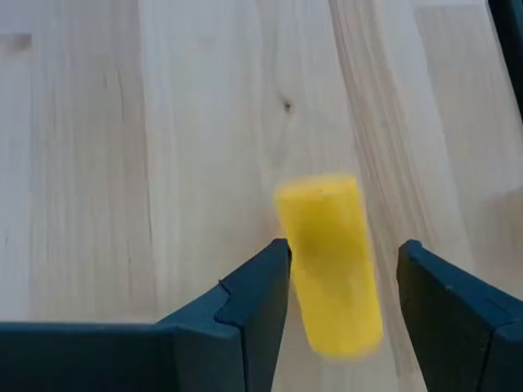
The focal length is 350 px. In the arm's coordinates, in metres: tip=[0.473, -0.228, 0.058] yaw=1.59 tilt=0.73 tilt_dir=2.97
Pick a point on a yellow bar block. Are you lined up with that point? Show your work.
Yellow bar block: pixel (320, 207)
Spot straight below the gripper: (325, 273)
Offset right in the picture: about -0.005 m
Offset up in the picture: about 0.021 m
Picture right, in the arm's axes = (cos(yaw), sin(yaw)) = (cos(1.59), sin(1.59)) = (-0.019, 1.000)
Picture up, in the arm's axes = (-sin(yaw), cos(yaw)) = (-1.000, -0.019)
Move = offset right * picture right + offset up * picture up = -0.005 * (-0.019, 1.000) + 0.021 * (-1.000, -0.019) = (-0.021, -0.005) m
New position = tip + move = (0.473, -0.228) + (-0.021, -0.005) = (0.452, -0.233) m
Distance to move = sqrt((-0.021)^2 + (-0.005)^2) = 0.022 m
Lined up (within 0.02 m)? 0.022 >= 0.02, so no
